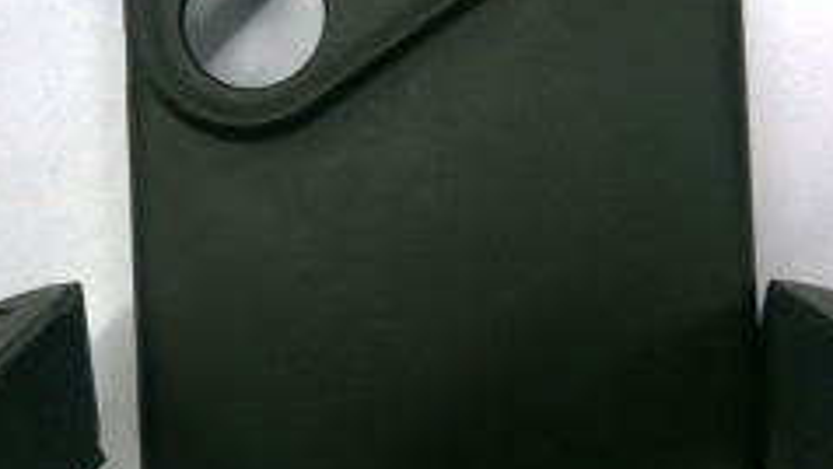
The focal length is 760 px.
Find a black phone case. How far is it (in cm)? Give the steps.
Position in the image: (449, 418)
Edge pixels: (138, 272), (751, 252)
Span in the image = √((751 − 138)² + (272 − 252)²) = 613 px
Real span ≈ 6.9 cm
Depth = focal length × real span ÷ span in the image = 760 × 6.9 ÷ 613 = 8.6 cm
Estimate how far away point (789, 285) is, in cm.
8.1
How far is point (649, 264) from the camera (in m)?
0.083
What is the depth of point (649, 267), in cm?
8.3
